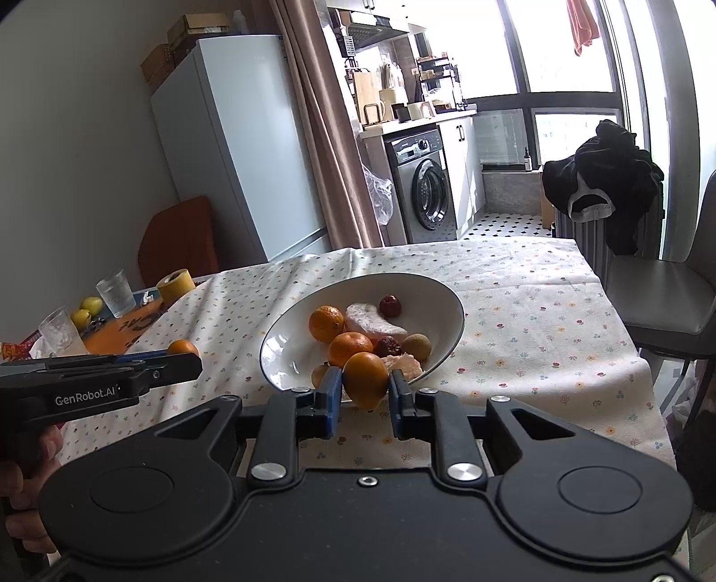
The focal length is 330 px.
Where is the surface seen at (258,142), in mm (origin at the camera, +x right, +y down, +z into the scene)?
(-385, -544, 1056)

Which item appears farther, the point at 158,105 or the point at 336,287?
the point at 158,105

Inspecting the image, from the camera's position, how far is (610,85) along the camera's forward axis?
159.7 centimetres

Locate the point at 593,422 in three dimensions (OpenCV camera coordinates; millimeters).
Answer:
(174, 98, 199)

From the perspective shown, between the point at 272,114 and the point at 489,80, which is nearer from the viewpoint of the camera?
the point at 272,114

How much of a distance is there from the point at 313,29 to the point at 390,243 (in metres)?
1.124

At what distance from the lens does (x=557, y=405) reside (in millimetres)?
221

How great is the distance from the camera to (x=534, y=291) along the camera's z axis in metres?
0.365

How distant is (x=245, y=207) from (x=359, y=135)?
0.696 metres

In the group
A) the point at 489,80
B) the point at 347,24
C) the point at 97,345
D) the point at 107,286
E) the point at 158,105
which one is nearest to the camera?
the point at 97,345

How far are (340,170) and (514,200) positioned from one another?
185.6 cm

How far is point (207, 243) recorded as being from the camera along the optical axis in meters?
1.109

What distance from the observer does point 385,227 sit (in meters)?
1.665

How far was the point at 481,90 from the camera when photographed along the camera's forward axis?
91.33 inches

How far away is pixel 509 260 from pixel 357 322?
24.6 centimetres

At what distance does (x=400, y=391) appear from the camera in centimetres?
11.1

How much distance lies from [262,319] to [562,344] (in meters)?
0.388

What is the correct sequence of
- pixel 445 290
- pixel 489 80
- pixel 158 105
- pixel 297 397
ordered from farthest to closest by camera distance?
pixel 489 80 > pixel 158 105 > pixel 445 290 > pixel 297 397

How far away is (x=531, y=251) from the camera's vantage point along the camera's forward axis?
45.4 centimetres

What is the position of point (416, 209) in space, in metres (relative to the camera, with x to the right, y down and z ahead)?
(0.283, -0.486, 1.847)

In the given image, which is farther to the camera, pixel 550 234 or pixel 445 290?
pixel 550 234

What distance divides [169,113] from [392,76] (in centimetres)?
186.8

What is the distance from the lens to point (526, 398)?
0.237 metres
